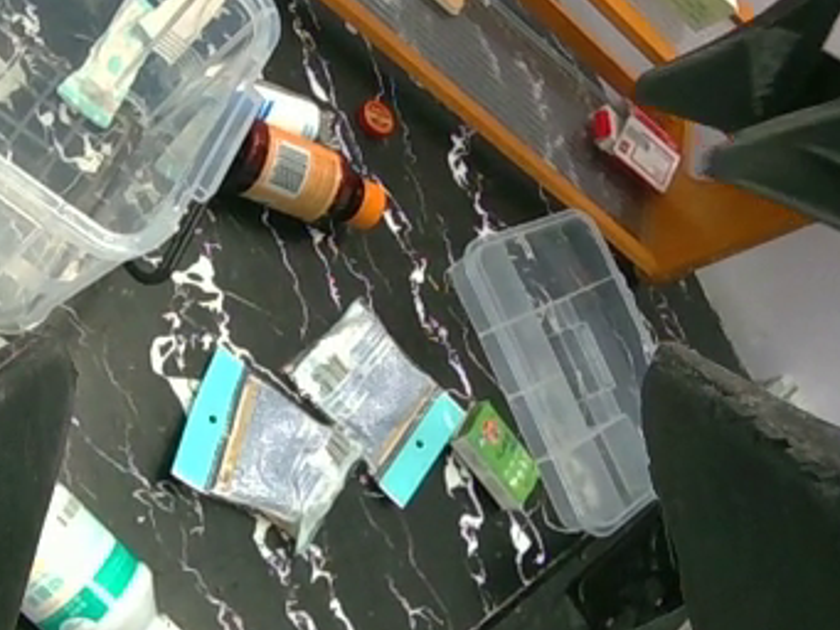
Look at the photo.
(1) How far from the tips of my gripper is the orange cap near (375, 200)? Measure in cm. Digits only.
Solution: 42.5
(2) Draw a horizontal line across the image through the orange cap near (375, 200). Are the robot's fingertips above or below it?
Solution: below
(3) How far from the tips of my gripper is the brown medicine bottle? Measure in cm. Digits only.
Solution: 38.4
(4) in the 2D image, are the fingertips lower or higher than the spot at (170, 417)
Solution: higher
